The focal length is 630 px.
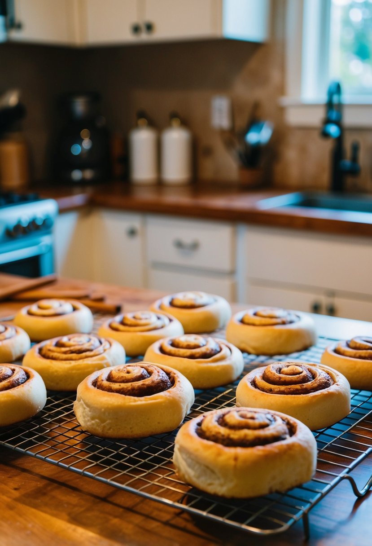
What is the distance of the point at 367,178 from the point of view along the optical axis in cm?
290

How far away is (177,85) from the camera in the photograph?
11.2 feet

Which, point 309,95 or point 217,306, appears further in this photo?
point 309,95

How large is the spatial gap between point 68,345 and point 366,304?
1428 millimetres

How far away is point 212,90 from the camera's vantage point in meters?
3.29

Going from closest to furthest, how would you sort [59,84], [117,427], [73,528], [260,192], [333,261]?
[73,528], [117,427], [333,261], [260,192], [59,84]

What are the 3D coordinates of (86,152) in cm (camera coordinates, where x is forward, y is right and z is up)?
(329, -52, 62)

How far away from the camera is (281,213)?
94.5 inches

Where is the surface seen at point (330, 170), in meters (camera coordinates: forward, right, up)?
(3.01, 0.69, 0.48)

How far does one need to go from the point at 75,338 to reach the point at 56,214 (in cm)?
170

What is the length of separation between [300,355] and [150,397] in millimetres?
406

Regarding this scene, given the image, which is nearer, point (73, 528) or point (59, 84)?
point (73, 528)

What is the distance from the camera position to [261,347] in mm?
1232

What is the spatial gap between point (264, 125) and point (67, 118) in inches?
47.4

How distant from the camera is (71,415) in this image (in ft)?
3.29

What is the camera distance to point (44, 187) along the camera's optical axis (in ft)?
10.5

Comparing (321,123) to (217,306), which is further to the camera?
(321,123)

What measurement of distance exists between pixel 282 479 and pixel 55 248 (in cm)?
222

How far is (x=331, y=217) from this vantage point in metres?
2.31

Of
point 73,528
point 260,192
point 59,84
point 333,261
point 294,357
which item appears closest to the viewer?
point 73,528

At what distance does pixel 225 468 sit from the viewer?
2.42 ft

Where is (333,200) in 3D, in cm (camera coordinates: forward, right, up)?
(286, 67, 33)

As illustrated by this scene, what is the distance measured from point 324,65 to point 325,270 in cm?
116
